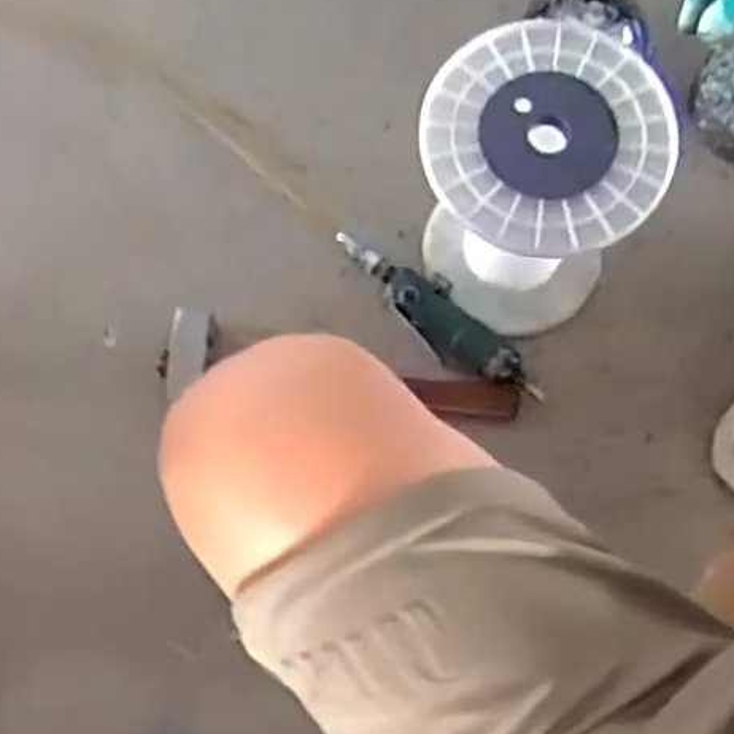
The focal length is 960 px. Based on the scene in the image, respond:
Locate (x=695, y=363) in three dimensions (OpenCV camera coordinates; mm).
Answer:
(317, -3, 924)

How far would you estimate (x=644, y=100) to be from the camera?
0.747 meters

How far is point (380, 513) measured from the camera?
371 mm

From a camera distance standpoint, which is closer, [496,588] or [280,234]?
[496,588]

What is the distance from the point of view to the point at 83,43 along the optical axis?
0.975 meters

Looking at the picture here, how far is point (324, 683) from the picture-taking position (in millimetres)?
384

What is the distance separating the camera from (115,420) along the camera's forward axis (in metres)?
0.904

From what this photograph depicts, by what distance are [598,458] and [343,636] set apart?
55.1 cm

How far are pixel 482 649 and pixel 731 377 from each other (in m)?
0.634

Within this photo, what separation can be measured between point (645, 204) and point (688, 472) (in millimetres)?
283

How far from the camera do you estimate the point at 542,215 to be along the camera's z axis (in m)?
0.717

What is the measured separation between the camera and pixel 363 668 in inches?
14.71

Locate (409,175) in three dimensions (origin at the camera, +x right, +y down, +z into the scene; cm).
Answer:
(4.3, -19.4, 99.9)

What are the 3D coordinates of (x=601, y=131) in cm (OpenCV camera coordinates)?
(17.7, -17.6, 73.7)

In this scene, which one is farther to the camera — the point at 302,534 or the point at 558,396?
the point at 558,396

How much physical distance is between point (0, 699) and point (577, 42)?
69.8cm

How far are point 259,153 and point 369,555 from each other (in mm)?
662

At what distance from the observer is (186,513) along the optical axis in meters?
0.399

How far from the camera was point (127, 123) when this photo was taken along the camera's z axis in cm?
101.8

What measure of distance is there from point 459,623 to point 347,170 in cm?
68.3

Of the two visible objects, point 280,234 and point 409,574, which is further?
point 280,234
